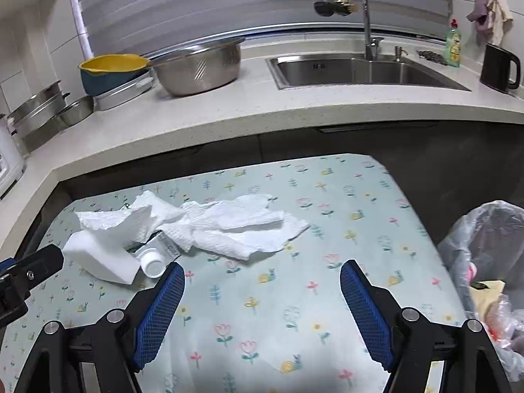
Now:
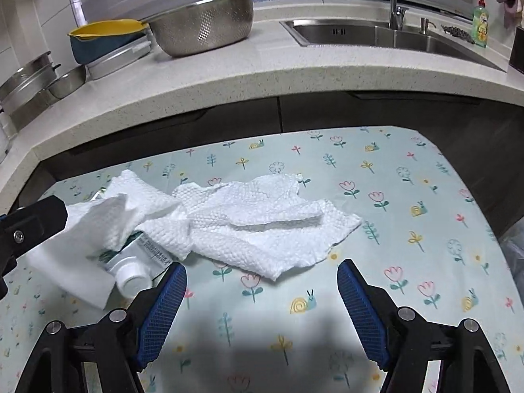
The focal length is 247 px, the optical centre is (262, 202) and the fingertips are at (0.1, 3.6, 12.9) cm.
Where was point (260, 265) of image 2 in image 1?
[237, 250]
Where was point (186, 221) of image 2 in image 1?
[190, 225]
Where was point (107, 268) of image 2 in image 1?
[135, 255]
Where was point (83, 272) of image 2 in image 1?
[119, 257]
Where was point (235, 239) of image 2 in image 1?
[222, 236]
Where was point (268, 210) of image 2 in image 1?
[245, 218]
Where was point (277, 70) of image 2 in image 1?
[256, 114]
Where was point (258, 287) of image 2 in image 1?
[237, 268]
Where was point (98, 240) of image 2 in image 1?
[131, 235]
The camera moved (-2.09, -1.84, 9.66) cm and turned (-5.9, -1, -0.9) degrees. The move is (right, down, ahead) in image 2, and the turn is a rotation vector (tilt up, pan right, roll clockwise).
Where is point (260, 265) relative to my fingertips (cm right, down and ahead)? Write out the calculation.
Match in image 1: (237, 250)
Lens distortion: small
Corrected for the turn = (237, 250) rotated by (5.9, 1, 0.9) degrees = (241, 224)
Parallax in y = 224 - 265 = -41 px
Pixels from centre = 224 - 202 = 22 px
Depth = (focal length × move down - pixels from centre × move ahead) / parallax = (247 × (-1.84) - 22 × 9.66) / (-41) = (-454.48 - 212.52) / (-41) = -667 / (-41) = 16.3 cm
Right of the camera = (x - centre x) × depth / focal length = (260 - 262) × 16.3 / 247 = -0.1 cm
Down from the camera = (y - centre y) × depth / focal length = (265 - 202) × 16.3 / 247 = 4.2 cm
From the fingertips = (right, down, depth) - fingertips = (-0.1, 4.2, 16.3) - (0.1, 3.6, 12.9) = (-0.2, 0.6, 3.4) cm
Is that point where the fingertips would close? no
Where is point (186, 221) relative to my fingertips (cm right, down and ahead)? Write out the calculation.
Match in image 1: (190, 225)
Lens distortion: small
Corrected for the turn = (190, 225) rotated by (5.9, 1, 0.9) degrees = (195, 198)
Parallax in y = 198 - 221 = -23 px
Pixels from centre = 198 - 202 = -4 px
Depth = (focal length × move down - pixels from centre × move ahead) / parallax = (247 × (-1.84) - (-4) × 9.66) / (-23) = (-454.48 - (-38.64)) / (-23) = -415.84 / (-23) = 18.1 cm
Right of the camera ≈ -5.7 cm
Down from the camera ≈ 1.4 cm
From the fingertips = (right, down, depth) - fingertips = (-5.7, 1.4, 18.1) - (0.1, 3.6, 12.9) = (-5.8, -2.2, 5.2) cm
Is that point where the fingertips would close? no
